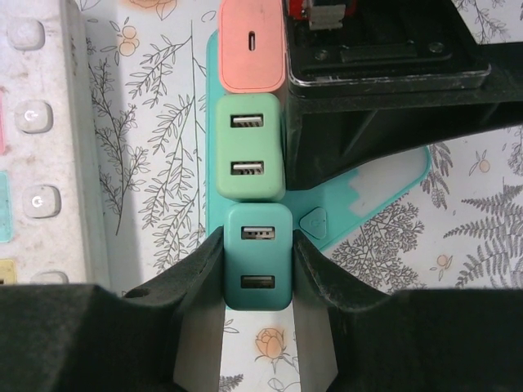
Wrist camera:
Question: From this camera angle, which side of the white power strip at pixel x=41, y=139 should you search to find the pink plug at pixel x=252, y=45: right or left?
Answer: right

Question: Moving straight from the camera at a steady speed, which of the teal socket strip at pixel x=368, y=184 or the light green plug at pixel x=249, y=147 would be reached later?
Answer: the teal socket strip

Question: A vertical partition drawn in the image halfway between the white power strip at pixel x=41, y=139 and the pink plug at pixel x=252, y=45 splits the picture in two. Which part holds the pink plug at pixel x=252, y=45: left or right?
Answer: right

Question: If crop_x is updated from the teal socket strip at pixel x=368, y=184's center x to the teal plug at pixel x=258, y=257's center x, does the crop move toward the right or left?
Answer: left

